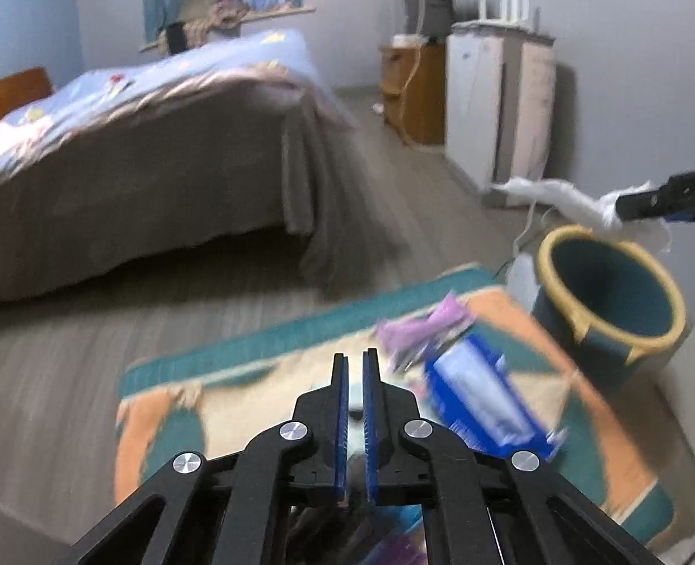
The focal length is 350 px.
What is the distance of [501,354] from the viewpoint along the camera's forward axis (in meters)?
0.353

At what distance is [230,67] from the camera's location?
24.22 inches

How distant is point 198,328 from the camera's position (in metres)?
0.749

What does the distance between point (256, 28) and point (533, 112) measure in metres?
2.669

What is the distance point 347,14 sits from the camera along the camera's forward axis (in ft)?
7.810

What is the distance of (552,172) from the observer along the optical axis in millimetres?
1021

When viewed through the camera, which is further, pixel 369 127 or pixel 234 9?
pixel 234 9

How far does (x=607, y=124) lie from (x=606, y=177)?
16.1 cm

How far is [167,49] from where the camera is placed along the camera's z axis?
2.227 meters

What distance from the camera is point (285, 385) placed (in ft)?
1.166

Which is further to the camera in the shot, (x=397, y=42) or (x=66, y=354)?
(x=397, y=42)

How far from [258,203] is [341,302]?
0.289 meters

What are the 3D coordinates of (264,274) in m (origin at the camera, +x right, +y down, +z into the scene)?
(-0.217, -0.020, 0.883)

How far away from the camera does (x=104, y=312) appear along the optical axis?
2.655 ft

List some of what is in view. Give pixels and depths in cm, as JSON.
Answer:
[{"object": "rug", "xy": [161, 435], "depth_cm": 30.6}, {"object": "bin", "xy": [611, 295], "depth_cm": 49.3}, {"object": "tissue", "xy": [564, 197], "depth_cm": 20.8}, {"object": "bed", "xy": [133, 160], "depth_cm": 65.3}, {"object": "blue wipes pack", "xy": [485, 401], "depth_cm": 26.5}, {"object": "purple wrapper", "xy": [430, 323], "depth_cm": 37.2}]

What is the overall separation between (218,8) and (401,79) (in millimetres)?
2340

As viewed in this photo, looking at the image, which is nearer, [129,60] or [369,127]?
[369,127]

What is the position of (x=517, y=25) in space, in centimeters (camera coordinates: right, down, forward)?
(51.8, -79.4, 74.7)
